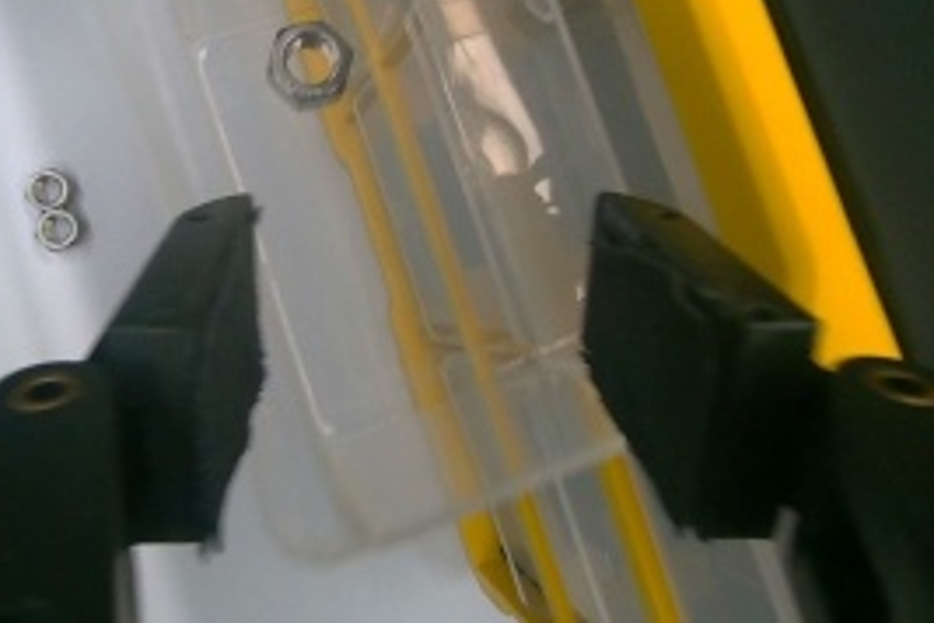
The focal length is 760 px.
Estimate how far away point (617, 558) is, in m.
0.220
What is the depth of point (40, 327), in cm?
39.2
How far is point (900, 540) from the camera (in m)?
0.054
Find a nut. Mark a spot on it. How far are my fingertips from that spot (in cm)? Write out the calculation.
Where the fingertips would meet: at (415, 247), depth ≈ 11.2 cm
Nut: at (309, 61), depth ≈ 19.8 cm
Forward = object depth − fingertip depth = 19.8 − 11.2 = 8.6 cm
Right of the fingertips ≈ -2.1 cm
Down from the fingertips ≈ -4.3 cm
Straight-line distance = √(forward² + right² + down²) = √(8.6² + (-2.1)² + (-4.3)²) = 9.8 cm
